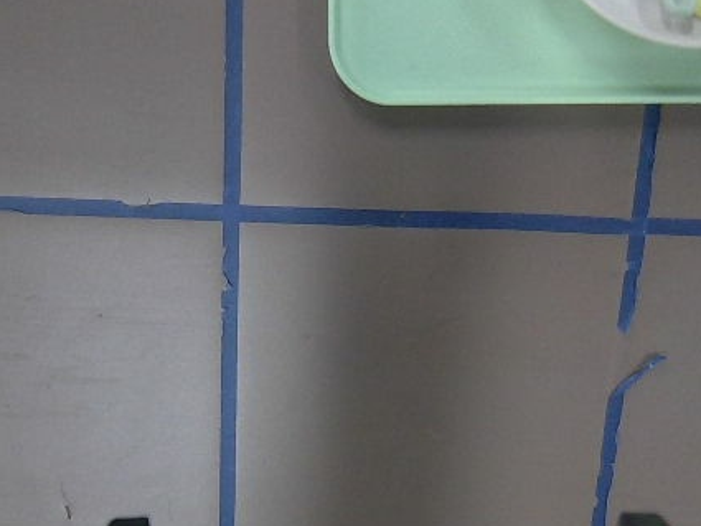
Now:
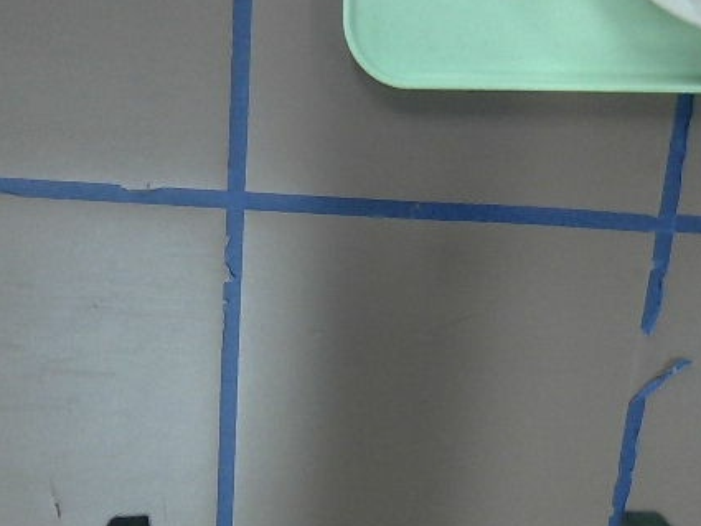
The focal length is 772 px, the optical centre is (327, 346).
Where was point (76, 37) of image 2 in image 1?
[78, 63]
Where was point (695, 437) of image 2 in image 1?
[672, 429]
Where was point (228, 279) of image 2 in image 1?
[226, 288]
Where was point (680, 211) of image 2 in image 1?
[651, 215]
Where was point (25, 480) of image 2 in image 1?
[36, 484]
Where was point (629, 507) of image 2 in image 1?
[614, 500]
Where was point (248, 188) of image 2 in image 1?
[243, 202]
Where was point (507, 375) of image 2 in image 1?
[492, 373]
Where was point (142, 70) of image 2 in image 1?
[141, 93]
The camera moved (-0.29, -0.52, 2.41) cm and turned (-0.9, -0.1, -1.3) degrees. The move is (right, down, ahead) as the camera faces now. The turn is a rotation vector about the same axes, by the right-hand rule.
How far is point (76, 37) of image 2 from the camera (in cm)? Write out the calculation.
In image 1: (78, 63)
Lens distortion: small
Corrected for the turn = (78, 63) rotated by (0.9, 0.1, 1.3) degrees = (85, 44)
Disparity in x = 85 − 76 = 9 px, too small to triangulate
Depth ≈ 40.6 cm
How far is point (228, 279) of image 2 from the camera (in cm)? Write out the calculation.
In image 1: (226, 288)
Lens distortion: small
Corrected for the turn = (226, 288) rotated by (0.9, 0.1, 1.3) degrees = (229, 274)
Disparity in y = 274 − 279 = -5 px, too small to triangulate
Depth ≈ 43.6 cm
